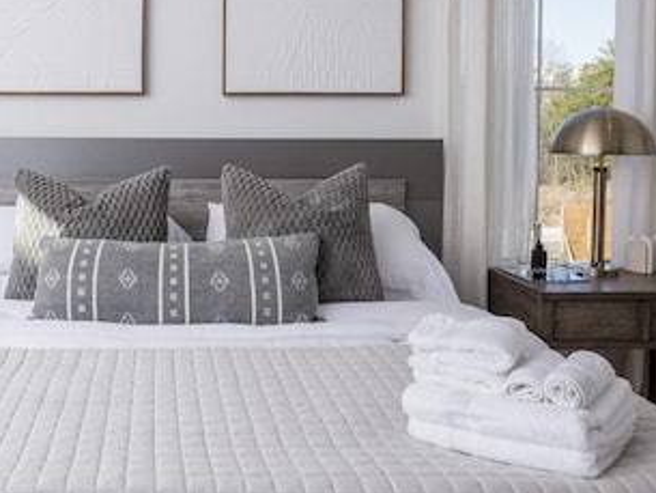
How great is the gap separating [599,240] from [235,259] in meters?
1.50

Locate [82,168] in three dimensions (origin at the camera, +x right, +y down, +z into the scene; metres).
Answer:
(-0.93, -0.29, 3.55)

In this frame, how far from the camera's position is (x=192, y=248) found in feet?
9.17

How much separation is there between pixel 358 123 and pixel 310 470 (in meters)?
2.42

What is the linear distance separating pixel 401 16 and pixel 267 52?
1.76ft

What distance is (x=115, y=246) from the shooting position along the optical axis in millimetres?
2758

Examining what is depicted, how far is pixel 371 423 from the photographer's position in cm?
182

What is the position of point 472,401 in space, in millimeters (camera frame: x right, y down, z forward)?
(239, 261, 1689)

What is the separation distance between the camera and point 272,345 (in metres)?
2.56

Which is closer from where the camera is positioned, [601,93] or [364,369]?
[364,369]

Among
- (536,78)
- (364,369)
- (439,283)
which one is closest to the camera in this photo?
(364,369)

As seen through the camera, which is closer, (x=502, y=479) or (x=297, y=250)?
(x=502, y=479)

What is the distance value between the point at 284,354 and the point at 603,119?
175cm

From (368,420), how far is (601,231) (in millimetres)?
2045

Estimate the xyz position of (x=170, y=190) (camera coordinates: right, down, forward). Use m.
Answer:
(-0.59, -0.21, 3.53)

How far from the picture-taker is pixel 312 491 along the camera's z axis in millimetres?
1451

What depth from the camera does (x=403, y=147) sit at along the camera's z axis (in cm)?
373

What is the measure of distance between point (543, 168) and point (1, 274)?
2.19 m

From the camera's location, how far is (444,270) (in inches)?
137

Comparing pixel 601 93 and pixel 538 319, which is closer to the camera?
pixel 538 319

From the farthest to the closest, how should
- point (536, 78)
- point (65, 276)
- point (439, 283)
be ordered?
point (536, 78) → point (439, 283) → point (65, 276)

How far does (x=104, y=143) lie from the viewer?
3555 millimetres

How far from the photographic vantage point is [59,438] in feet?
5.32
